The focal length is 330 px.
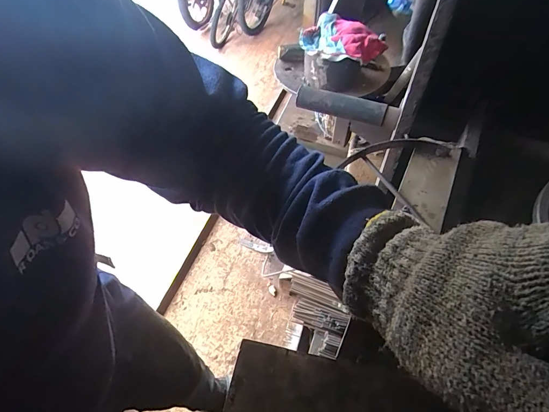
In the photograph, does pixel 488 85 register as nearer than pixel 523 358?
No

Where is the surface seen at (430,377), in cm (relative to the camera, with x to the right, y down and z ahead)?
(6.4, 7.1, 13.8)

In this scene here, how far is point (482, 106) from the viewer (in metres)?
0.577

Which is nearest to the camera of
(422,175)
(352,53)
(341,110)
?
(422,175)

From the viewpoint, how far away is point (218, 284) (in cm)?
134.2

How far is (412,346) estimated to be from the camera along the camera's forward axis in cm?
14.6

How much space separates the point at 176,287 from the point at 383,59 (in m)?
1.105

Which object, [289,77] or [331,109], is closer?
[331,109]

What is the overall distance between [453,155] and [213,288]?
3.696 ft

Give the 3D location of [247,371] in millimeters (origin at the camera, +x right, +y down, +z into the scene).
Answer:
(-17, 106, 214)

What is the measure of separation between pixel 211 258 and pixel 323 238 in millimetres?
1254

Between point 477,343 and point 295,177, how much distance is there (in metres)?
0.152

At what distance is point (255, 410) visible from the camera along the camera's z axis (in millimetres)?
201

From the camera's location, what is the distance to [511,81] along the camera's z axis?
1.629 feet

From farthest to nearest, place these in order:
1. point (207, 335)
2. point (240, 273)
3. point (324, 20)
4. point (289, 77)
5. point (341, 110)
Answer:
point (240, 273), point (207, 335), point (289, 77), point (324, 20), point (341, 110)

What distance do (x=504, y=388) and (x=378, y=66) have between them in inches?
27.28

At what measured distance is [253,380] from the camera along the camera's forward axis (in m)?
0.211

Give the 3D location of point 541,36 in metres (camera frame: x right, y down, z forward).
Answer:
(0.349, -0.222, 0.435)

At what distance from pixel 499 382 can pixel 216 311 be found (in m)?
1.249

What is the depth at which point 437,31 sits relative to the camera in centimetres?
34.0

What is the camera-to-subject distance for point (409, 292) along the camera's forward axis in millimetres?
151

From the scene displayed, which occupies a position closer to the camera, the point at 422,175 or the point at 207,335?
the point at 422,175

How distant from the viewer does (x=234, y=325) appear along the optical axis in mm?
1241
